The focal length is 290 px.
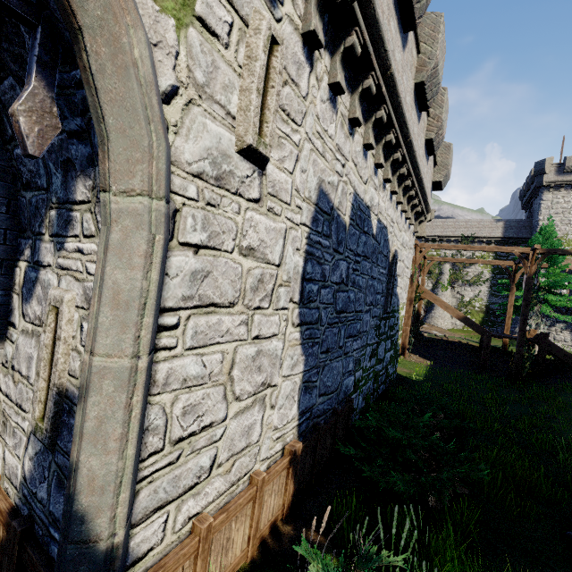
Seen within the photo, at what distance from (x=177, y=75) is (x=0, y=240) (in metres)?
2.99

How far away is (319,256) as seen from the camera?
205 inches

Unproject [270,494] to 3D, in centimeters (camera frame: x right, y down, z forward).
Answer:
(-24, 315, 431)

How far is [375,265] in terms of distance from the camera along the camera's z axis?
8.60m

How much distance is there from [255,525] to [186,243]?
392cm

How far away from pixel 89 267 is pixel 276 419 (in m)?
3.44

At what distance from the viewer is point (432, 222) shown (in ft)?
145

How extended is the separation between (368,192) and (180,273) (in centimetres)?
592

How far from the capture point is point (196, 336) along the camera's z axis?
2.90m

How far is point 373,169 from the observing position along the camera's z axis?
7277 millimetres

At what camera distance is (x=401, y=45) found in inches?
250

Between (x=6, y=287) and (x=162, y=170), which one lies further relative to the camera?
(x=6, y=287)

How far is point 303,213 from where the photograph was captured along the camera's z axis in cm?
452

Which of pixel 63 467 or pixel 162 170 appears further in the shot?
pixel 63 467

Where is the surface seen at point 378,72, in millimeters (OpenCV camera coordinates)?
(1766, -4070, 5461)

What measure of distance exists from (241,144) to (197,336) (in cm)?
207

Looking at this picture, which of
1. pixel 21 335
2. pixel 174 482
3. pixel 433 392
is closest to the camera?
pixel 174 482

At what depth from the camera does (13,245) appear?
354 cm

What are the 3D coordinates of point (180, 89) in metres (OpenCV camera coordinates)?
(-0.89, -1.67, 2.43)

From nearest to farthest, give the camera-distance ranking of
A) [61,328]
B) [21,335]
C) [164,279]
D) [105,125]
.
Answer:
[105,125]
[164,279]
[61,328]
[21,335]

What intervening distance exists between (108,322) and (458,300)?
48260mm

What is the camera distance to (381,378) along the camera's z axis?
37.1 feet

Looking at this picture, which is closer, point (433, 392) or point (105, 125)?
point (105, 125)
